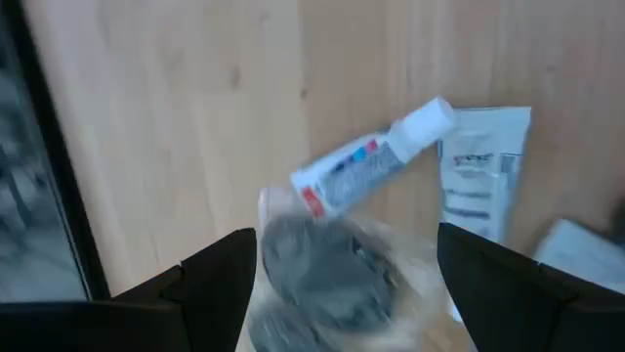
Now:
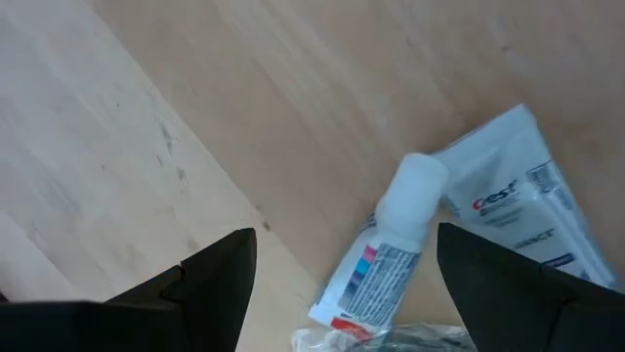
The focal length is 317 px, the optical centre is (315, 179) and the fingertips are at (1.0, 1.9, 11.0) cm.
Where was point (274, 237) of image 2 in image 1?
[304, 105]
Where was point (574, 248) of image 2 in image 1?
[493, 213]
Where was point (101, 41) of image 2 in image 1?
out of view
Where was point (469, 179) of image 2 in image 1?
[464, 140]
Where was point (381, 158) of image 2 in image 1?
[419, 92]
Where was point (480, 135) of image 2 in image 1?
[492, 114]
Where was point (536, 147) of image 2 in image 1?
[518, 141]
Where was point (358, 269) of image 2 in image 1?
[355, 155]
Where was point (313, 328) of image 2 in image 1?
[286, 189]
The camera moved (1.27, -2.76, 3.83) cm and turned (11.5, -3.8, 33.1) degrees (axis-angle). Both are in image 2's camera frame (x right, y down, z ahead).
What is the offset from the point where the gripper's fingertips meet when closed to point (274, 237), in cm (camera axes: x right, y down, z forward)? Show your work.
Same point in image 1: (304, 105)
Lens distortion: small
Without the rotation = (304, 105) rotated by (-11.5, 3.8, -33.1) degrees = (304, 178)
Disparity in y = 178 − 237 = -59 px
Pixels from centre = 178 − 179 = -1 px
Depth = (focal length × move down − pixels from centre × move ahead) ÷ disparity = (317 × (-2.76) − (-1) × 3.83) ÷ (-59) = (-874.92 − (-3.83)) ÷ (-59) = -871.09 ÷ (-59) = 14.8 cm
Right of the camera = (x − centre x) × depth ÷ focal length = (274 − 315) × 14.8 ÷ 317 = -1.9 cm
Down from the camera = (y − centre y) × depth ÷ focal length = (237 − 179) × 14.8 ÷ 317 = 2.7 cm
From the fingertips = (right, down, depth) − fingertips = (-1.9, 2.7, 14.8) − (1.0, 1.9, 11.0) = (-2.9, 0.8, 3.8) cm
Is that point where the fingertips would close? no
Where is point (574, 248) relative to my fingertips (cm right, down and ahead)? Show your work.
Same point in image 1: (493, 213)
Lens distortion: small
Without the rotation = (493, 213) rotated by (-11.5, 3.8, -33.1) degrees = (530, 162)
Disparity in y = 162 − 248 = -86 px
Pixels from centre = 162 − 179 = -17 px
Depth = (focal length × move down − pixels from centre × move ahead) ÷ disparity = (317 × (-2.76) − (-17) × 3.83) ÷ (-86) = (-874.92 − (-65.11)) ÷ (-86) = -809.81 ÷ (-86) = 9.4 cm
Right of the camera = (x − centre x) × depth ÷ focal length = (574 − 315) × 9.4 ÷ 317 = 7.7 cm
Down from the camera = (y − centre y) × depth ÷ focal length = (248 − 179) × 9.4 ÷ 317 = 2.0 cm
From the fingertips = (right, down, depth) − fingertips = (7.7, 2.0, 9.4) − (1.0, 1.9, 11.0) = (6.7, 0.1, -1.6) cm
Is that point where the fingertips would close? no
